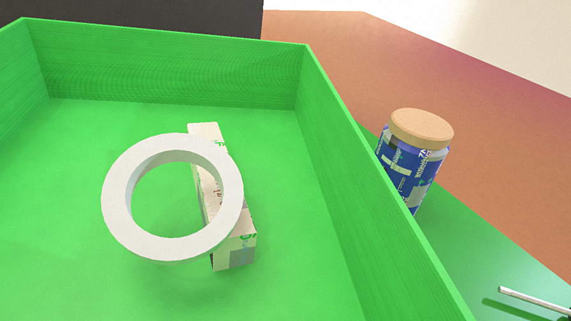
(1) So how far away from us is the jar @ (413, 152) in this picture, in cm?
Solution: Around 33.8 cm
(2) Depth check: which is nearer the camera, the surface at (55, 131) or the surface at (243, 256)?
Solution: The surface at (243, 256)
(3) what depth is the surface at (187, 55) at
Measure in cm.
Solution: Around 50.1 cm
(4) How much is the distance from the jar @ (413, 152) to the surface at (39, 28), in cm?
Solution: Around 51.2 cm
(5) Tell me the distance from the viewpoint to the surface at (39, 28). Measure in cm.
Solution: Around 45.0 cm
(6) Need depth of the surface at (259, 44) from the camera. Measure in cm.
Solution: Around 50.7 cm
(7) Can you tell how far the surface at (66, 42) is from the camera, in cm?
Solution: Around 46.6 cm
(8) What's the camera's distance to the surface at (297, 198), in cm?
Solution: Around 40.4 cm
